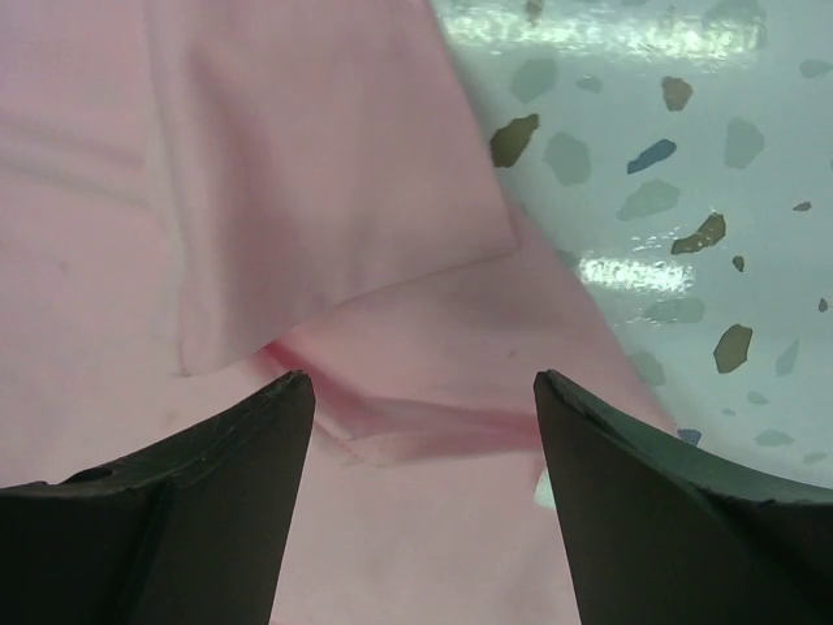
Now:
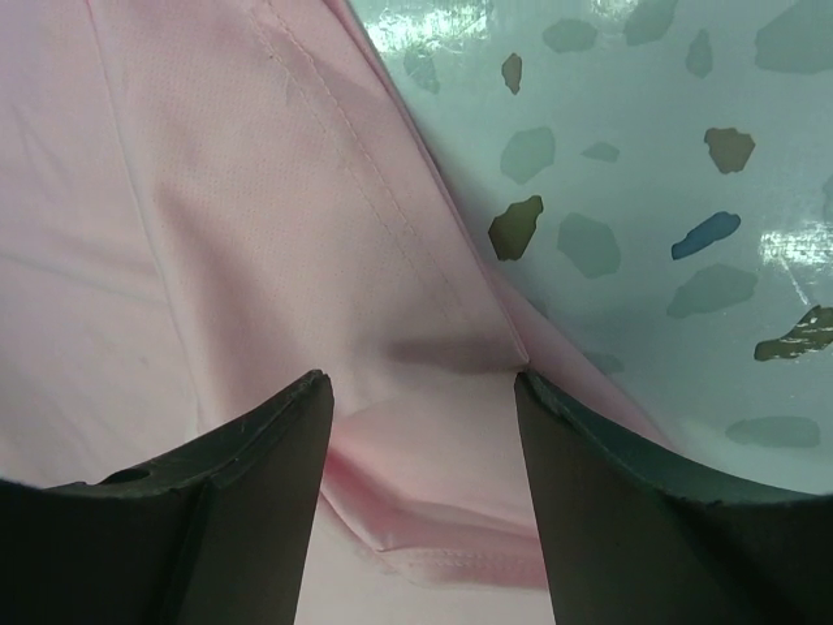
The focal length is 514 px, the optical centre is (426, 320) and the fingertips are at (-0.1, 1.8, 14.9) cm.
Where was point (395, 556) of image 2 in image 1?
[363, 444]
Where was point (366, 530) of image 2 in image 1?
[335, 423]
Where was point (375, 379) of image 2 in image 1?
[372, 264]
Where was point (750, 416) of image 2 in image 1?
[662, 299]
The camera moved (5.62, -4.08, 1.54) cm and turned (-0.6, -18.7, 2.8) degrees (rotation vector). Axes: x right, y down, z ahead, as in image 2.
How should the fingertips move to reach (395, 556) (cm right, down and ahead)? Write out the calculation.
Match in image 1: (363, 444)
Lens distortion: small
With the camera's turn undone = (363, 444) rotated by (0.6, 18.7, -2.8) degrees = (539, 439)
Disparity in x = 539 − 395 = 144 px
Pixels from centre = 539 − 426 = 113 px
Depth = (focal length × move right − pixels from centre × move ahead) ÷ disparity = (514 × 5.62 − 113 × 1.54) ÷ 144 = (2888.68 − 174.02) ÷ 144 = 2714.66 ÷ 144 = 18.9 cm
Right of the camera = (x − centre x) × depth ÷ focal length = (395 − 426) × 18.9 ÷ 514 = -1.1 cm
Down from the camera = (y − centre y) × depth ÷ focal length = (556 − 320) × 18.9 ÷ 514 = 8.7 cm
From the fingertips = (right, down, depth) − fingertips = (-1.1, 8.7, 18.9) − (-0.1, 1.8, 14.9) = (-1.0, 6.9, 4.0) cm
Between the fingers? no
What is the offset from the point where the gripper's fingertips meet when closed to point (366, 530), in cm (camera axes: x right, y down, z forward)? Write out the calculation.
Match in image 1: (335, 423)
Lens distortion: small
With the camera's turn undone = (335, 423) rotated by (0.6, 18.7, -2.8) degrees = (509, 417)
Disparity in x = 509 − 366 = 143 px
Pixels from centre = 509 − 426 = 83 px
Depth = (focal length × move right − pixels from centre × move ahead) ÷ disparity = (514 × 5.62 − 83 × 1.54) ÷ 143 = (2888.68 − 127.82) ÷ 143 = 2760.86 ÷ 143 = 19.3 cm
Right of the camera = (x − centre x) × depth ÷ focal length = (366 − 426) × 19.3 ÷ 514 = -2.3 cm
Down from the camera = (y − centre y) × depth ÷ focal length = (530 − 320) × 19.3 ÷ 514 = 7.9 cm
From the fingertips = (right, down, depth) − fingertips = (-2.3, 7.9, 19.3) − (-0.1, 1.8, 14.9) = (-2.2, 6.1, 4.4) cm
Between the fingers? no
